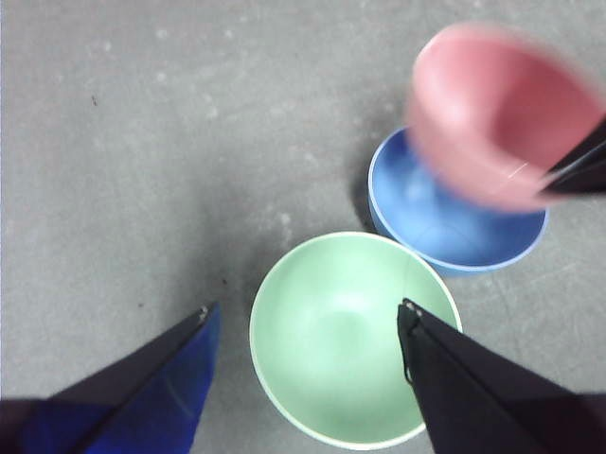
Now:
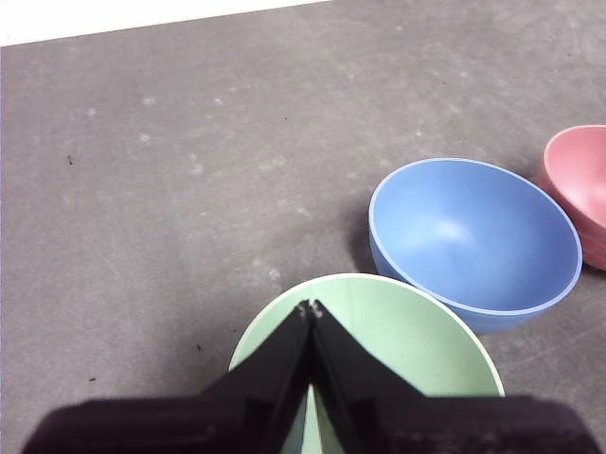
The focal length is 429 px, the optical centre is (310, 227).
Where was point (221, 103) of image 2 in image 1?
[232, 37]
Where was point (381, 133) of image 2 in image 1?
[388, 74]
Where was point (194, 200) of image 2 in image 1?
[212, 145]
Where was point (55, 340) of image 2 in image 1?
[106, 272]
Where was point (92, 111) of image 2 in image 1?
[108, 45]
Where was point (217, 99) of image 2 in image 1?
[228, 32]
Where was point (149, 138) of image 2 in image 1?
[165, 77]
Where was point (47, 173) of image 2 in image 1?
[75, 115]
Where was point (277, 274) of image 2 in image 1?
[288, 219]
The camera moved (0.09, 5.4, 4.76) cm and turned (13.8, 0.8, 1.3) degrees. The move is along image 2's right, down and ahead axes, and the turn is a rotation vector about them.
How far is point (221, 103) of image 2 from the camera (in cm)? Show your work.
In image 1: (232, 37)
Lens distortion: small
Corrected for the turn = (232, 37) rotated by (-13.8, -0.8, -1.3) degrees = (229, 152)
Disparity in y = 152 - 103 = 49 px
Pixels from centre = 152 - 227 = -75 px
Depth = (focal length * move down - pixels from centre * move ahead) / disparity = (429 * 5.4 - (-75) * 4.76) / 49 = (2316.6 - (-357)) / 49 = 2673.6 / 49 = 54.6 cm
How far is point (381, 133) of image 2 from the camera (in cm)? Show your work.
In image 1: (388, 74)
Lens distortion: small
Corrected for the turn = (388, 74) rotated by (-13.8, -0.8, -1.3) degrees = (376, 182)
Disparity in y = 182 - 133 = 49 px
Pixels from centre = 182 - 227 = -45 px
Depth = (focal length * move down - pixels from centre * move ahead) / disparity = (429 * 5.4 - (-45) * 4.76) / 49 = (2316.6 - (-214.2)) / 49 = 2530.8 / 49 = 51.6 cm
